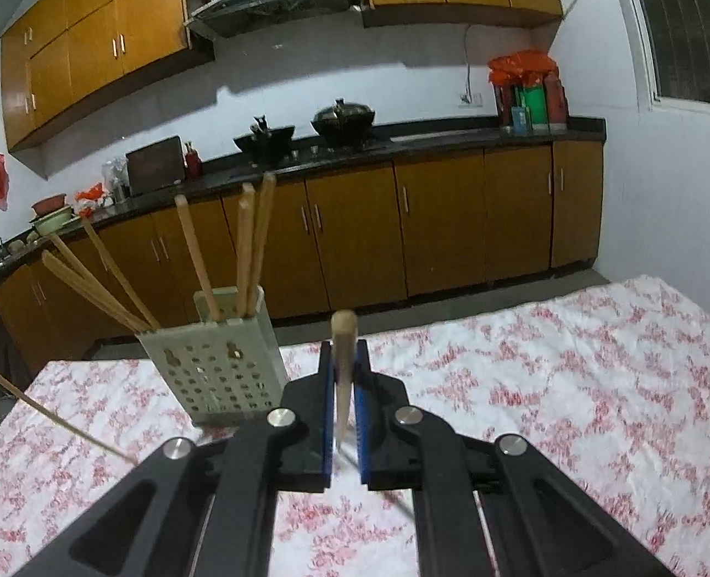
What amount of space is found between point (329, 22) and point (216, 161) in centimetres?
105.2

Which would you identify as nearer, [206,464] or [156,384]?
[206,464]

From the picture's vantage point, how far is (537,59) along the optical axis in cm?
140.6

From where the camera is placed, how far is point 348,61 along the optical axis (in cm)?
157.3

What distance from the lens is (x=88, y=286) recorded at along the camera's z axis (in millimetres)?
220

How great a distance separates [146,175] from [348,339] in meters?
2.168

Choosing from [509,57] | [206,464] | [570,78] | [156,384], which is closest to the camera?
[206,464]

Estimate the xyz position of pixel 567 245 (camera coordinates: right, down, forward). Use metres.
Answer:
(1.139, -0.213, 1.535)

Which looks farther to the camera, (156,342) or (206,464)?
(156,342)

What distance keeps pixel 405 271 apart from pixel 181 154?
1.459 metres

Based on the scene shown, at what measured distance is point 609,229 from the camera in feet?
4.685

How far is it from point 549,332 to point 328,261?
1188 millimetres

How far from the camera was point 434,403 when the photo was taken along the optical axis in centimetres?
34.4

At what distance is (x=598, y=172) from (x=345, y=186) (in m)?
1.326

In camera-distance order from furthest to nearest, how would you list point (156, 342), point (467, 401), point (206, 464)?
point (467, 401) > point (156, 342) > point (206, 464)

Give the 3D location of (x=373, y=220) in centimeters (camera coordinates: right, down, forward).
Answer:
(8.2, -29.1, 143.2)

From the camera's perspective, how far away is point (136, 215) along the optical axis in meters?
1.341

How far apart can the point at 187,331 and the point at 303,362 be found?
0.626 feet

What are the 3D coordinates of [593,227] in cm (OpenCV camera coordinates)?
(131.3, -31.0, 149.3)

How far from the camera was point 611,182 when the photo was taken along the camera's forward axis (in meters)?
1.323

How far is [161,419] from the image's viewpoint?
355 mm

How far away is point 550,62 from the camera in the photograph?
1.391 metres
